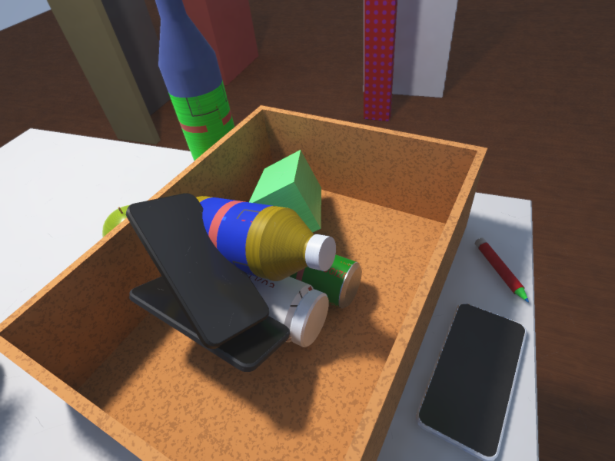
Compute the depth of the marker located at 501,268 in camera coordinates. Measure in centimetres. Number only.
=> 43.6
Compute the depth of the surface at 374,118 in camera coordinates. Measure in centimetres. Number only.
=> 204.1
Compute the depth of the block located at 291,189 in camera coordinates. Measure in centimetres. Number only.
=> 40.1
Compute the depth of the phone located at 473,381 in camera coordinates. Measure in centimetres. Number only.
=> 35.5
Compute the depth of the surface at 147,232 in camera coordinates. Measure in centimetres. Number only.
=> 32.4
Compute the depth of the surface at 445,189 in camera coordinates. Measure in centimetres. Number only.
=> 47.0
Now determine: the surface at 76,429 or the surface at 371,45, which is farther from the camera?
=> surface at 371,45
